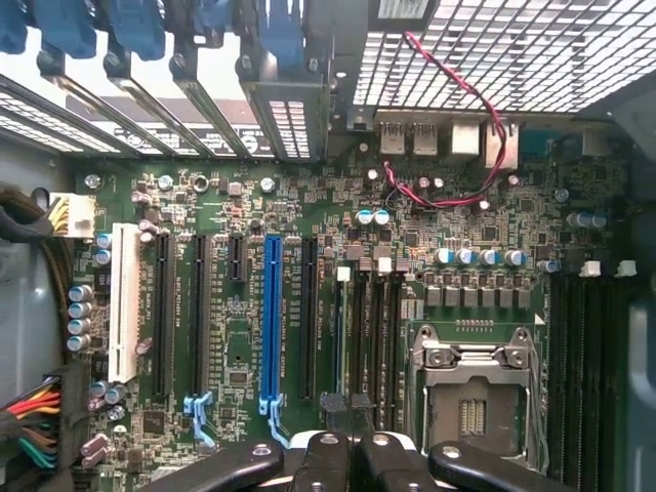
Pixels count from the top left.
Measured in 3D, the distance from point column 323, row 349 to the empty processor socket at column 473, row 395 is 9.0 cm.
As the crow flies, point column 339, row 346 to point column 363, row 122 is 12.2 cm.
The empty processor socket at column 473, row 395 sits 23.1 cm from the camera.
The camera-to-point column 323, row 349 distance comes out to 23.3 cm.
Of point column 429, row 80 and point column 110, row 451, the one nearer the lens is point column 429, row 80.
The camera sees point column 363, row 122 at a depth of 20.8 cm.
